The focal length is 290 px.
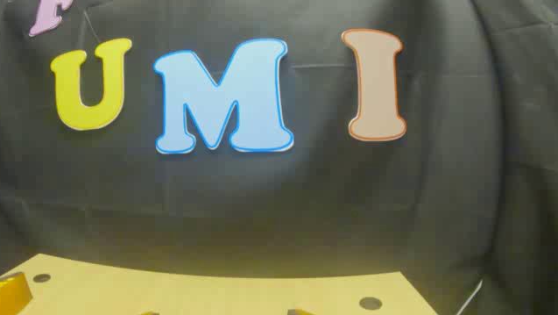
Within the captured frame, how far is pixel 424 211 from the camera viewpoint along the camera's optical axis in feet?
2.29

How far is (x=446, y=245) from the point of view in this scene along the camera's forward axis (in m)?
0.69

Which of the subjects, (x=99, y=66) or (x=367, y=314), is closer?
(x=367, y=314)

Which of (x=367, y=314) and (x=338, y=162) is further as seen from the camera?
(x=338, y=162)

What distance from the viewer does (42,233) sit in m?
0.74

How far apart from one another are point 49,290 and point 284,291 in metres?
0.63

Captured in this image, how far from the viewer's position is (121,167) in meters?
0.75

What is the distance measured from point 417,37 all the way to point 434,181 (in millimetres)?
451

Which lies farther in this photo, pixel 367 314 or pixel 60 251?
pixel 60 251

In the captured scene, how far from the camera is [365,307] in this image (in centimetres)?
56.1

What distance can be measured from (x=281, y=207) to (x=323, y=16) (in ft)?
1.99

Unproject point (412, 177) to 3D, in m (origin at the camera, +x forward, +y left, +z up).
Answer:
(0.704, -0.364, -0.050)

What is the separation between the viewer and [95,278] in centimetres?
59.1

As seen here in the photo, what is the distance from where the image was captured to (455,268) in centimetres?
69.1

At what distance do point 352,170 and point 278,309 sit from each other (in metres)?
0.42

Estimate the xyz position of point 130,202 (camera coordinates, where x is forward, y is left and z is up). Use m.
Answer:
(0.754, 0.443, -0.147)

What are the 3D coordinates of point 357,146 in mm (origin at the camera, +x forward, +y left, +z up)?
(700, -202, 36)

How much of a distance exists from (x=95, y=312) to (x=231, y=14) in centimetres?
95.0

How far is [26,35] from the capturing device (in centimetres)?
71.3

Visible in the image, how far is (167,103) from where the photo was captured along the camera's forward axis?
0.74 m

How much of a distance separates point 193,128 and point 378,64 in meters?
0.53
